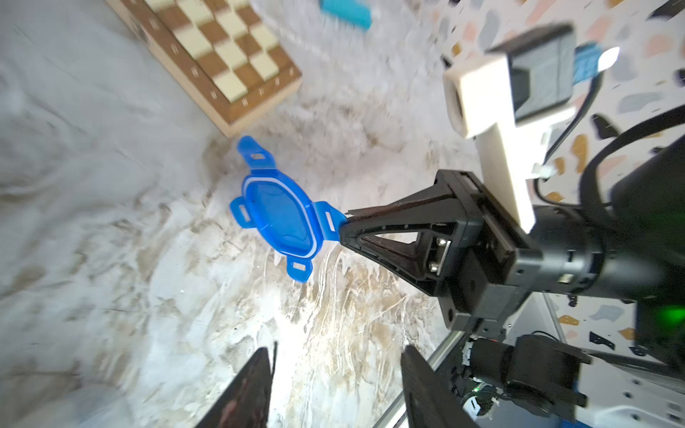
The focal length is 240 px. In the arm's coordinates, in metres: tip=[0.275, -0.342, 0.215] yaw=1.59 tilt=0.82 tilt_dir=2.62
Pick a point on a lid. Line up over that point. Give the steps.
Lid: pixel (279, 219)
Where the gripper would land: (252, 307)
Gap right in the picture: about 0.000 m
Gap up in the picture: about 0.073 m
Picture right, in the arm's axes = (cos(yaw), sin(yaw)) = (cos(1.59), sin(1.59)) = (-0.019, 1.000)
Picture up, in the arm's axes = (-sin(yaw), cos(yaw)) = (-1.000, -0.019)
Move = gap right * picture right + gap up * picture up = 0.000 * (-0.019, 1.000) + 0.073 * (-1.000, -0.019) = (-0.073, -0.001) m
Target = tip + move = (0.275, -0.342) + (-0.073, -0.001) = (0.202, -0.343) m
Length of the move = sqrt((-0.073)^2 + (-0.001)^2) = 0.073 m
Already lined up (within 0.02 m)? 0.073 >= 0.02, so no
